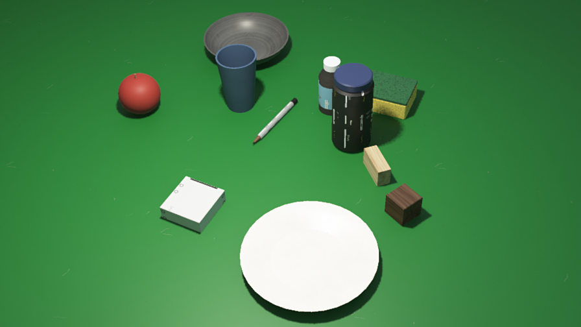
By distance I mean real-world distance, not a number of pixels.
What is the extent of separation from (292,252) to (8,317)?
0.43 meters

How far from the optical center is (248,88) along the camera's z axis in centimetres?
132.5

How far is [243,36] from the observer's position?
153.3 centimetres

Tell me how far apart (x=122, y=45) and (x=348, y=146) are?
1.884ft

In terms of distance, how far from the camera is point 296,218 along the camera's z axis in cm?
116.1

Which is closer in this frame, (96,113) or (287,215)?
(287,215)

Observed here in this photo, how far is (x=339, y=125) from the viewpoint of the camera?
4.071ft

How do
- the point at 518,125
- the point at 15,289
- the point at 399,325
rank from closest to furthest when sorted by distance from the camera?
the point at 399,325, the point at 15,289, the point at 518,125

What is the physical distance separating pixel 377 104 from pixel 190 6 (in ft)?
1.79

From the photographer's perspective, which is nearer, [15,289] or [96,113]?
[15,289]

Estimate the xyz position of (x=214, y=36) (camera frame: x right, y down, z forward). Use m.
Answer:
(-0.159, -0.264, 1.506)

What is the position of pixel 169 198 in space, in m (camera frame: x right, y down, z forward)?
(-0.198, 0.057, 1.182)

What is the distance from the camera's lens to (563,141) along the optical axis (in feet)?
4.21

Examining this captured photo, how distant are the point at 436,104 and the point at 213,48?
465 mm

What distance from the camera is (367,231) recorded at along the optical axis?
112.6cm

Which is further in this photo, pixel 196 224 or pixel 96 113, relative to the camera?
pixel 96 113

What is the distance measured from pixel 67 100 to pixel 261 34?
42.0 centimetres

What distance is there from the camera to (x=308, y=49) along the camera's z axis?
1.50m

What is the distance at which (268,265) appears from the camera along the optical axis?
1.10 meters

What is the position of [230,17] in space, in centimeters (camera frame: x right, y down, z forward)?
(-12.7, -30.8, 153.0)

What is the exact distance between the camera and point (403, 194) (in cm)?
114.9

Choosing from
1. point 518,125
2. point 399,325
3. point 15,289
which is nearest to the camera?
point 399,325

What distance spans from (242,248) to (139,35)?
25.77 inches
